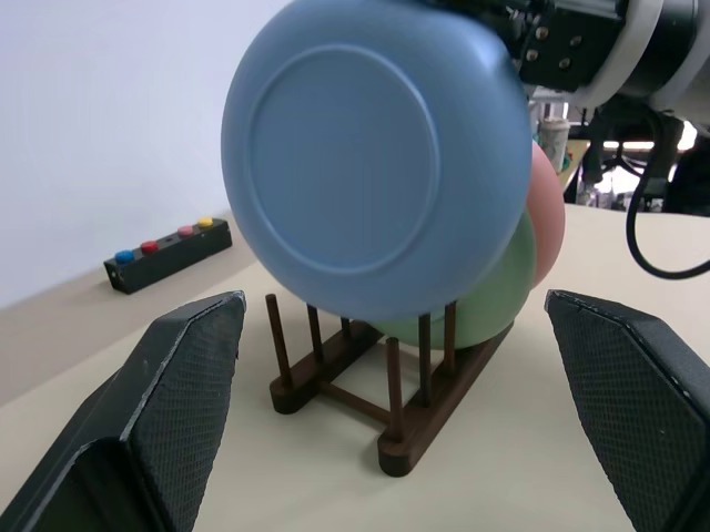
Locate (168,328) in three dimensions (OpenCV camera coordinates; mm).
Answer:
(-32, 10, 74)

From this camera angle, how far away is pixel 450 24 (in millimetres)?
183

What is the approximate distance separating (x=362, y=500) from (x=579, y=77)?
261 mm

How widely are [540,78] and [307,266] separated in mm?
145

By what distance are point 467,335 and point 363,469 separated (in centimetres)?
11.9

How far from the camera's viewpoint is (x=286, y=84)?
0.654ft

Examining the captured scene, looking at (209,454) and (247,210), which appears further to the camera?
(247,210)

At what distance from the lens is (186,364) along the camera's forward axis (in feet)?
0.23

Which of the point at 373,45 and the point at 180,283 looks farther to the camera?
the point at 180,283

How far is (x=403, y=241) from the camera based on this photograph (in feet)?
0.67

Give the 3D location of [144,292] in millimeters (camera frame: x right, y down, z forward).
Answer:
(-266, 27, 551)

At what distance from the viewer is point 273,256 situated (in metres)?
0.24

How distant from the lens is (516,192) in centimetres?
20.1

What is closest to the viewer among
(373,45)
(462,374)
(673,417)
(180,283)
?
(673,417)

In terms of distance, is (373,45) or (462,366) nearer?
(373,45)

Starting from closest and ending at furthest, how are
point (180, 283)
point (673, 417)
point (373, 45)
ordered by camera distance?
point (673, 417) < point (373, 45) < point (180, 283)

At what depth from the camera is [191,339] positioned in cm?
7.4

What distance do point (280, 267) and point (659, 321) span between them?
194 millimetres

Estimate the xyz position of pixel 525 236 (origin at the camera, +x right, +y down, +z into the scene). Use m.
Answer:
(0.103, -0.021, 0.267)

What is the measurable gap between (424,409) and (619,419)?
239 millimetres

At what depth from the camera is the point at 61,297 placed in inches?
21.83

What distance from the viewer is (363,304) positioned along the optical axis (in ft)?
0.77

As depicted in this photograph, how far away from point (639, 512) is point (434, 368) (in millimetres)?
282
